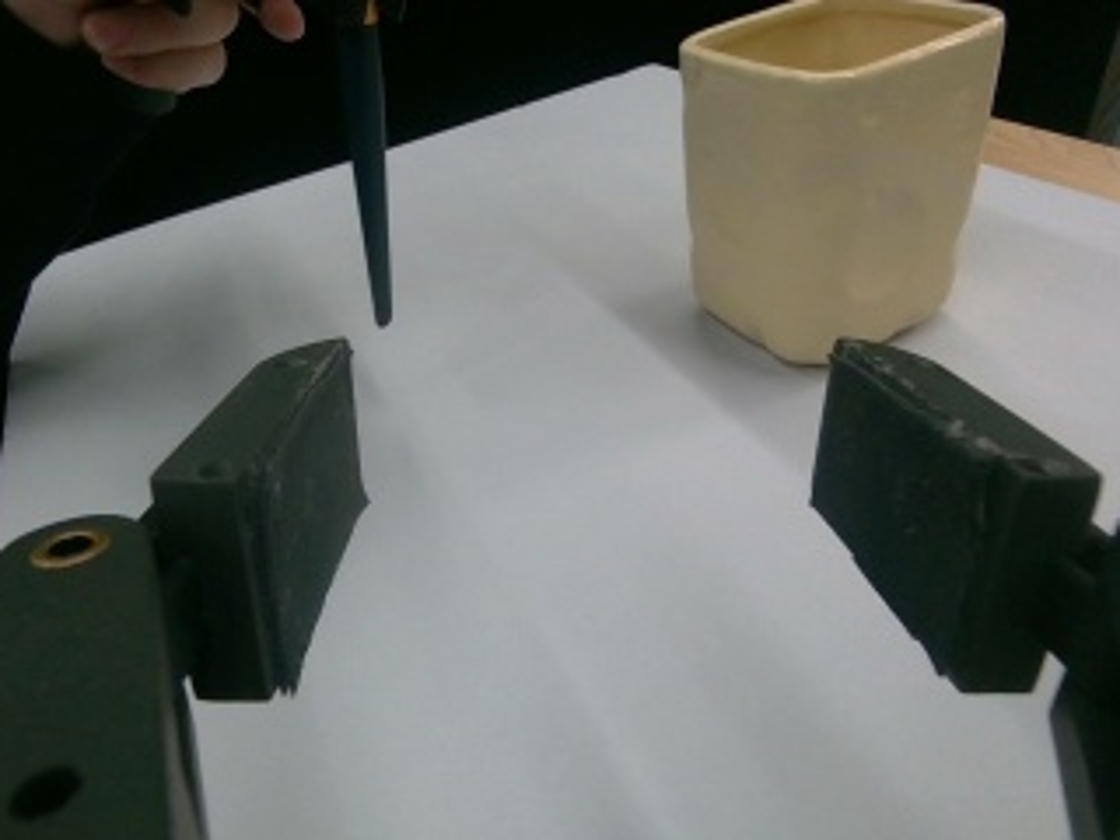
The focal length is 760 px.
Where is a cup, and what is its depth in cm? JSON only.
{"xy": [834, 85], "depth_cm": 21.9}
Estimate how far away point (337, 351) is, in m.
0.104
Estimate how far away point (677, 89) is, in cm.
56.5
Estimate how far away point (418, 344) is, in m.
0.348
